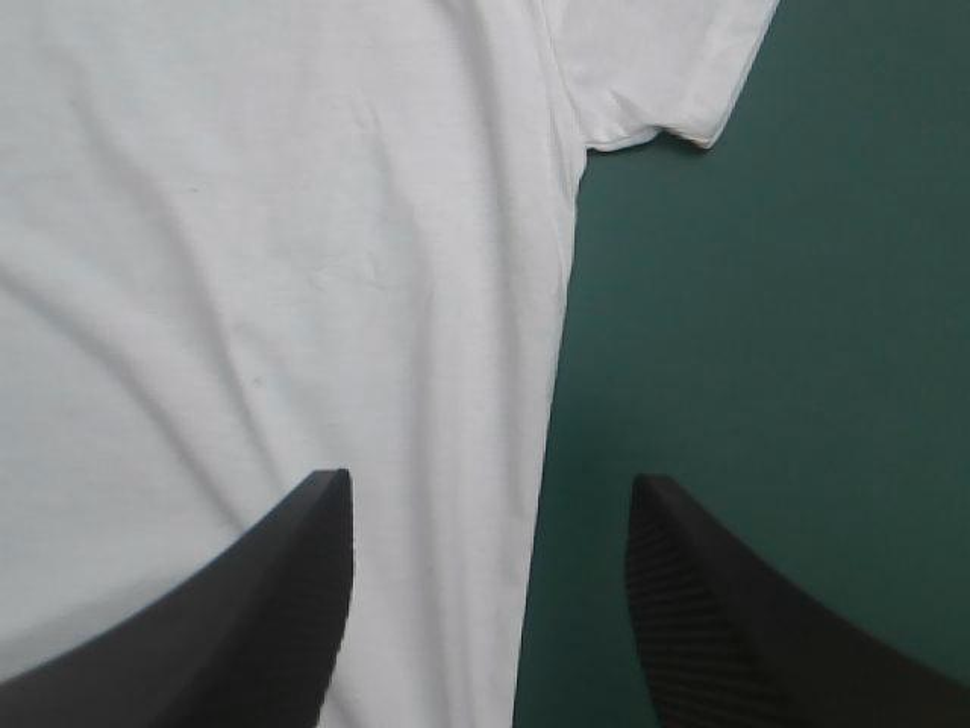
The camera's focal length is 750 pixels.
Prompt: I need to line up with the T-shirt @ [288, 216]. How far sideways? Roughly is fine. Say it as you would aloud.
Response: Left: nine centimetres.

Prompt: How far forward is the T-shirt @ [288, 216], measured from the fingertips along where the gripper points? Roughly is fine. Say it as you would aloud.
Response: Twenty-three centimetres.

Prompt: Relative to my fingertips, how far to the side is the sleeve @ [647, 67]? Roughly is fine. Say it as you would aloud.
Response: Right: seven centimetres.

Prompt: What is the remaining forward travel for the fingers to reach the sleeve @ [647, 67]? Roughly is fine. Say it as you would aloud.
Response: Twenty-six centimetres.

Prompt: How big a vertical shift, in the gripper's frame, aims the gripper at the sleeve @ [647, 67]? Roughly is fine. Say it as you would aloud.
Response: Up: six centimetres.

